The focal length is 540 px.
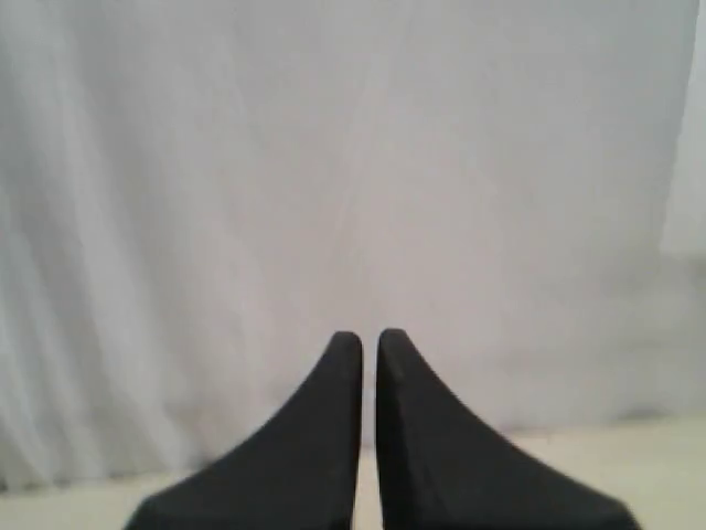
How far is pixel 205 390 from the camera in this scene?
29.13 inches

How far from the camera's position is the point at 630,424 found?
0.710 metres

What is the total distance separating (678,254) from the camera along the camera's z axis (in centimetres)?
66.9

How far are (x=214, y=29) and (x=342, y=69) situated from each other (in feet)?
0.491

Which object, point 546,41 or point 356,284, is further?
point 356,284

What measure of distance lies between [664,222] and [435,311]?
0.294 meters

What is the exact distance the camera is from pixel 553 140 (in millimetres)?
640

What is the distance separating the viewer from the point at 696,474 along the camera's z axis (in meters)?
0.601

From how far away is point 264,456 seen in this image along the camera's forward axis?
6.8cm

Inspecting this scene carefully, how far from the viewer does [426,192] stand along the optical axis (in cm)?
66.0

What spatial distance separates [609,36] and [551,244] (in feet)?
0.794

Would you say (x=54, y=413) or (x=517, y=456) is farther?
(x=54, y=413)

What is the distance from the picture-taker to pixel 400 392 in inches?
3.46

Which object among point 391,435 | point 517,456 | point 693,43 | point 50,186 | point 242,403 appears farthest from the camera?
point 242,403

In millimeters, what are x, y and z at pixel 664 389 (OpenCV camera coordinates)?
(410, 191, 720)

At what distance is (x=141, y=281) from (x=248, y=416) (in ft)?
0.769

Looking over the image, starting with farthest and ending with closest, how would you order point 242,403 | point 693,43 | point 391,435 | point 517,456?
1. point 242,403
2. point 693,43
3. point 391,435
4. point 517,456

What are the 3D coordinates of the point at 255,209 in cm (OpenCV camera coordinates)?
(-11.9, -4.2, 66.9)

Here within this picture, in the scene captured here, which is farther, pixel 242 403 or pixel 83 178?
pixel 242 403

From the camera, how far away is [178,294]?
0.702 m

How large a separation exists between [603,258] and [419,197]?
0.240m

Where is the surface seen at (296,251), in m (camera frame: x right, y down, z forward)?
(-0.070, 0.010, 0.683)

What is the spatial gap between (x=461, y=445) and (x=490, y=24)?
61.5cm
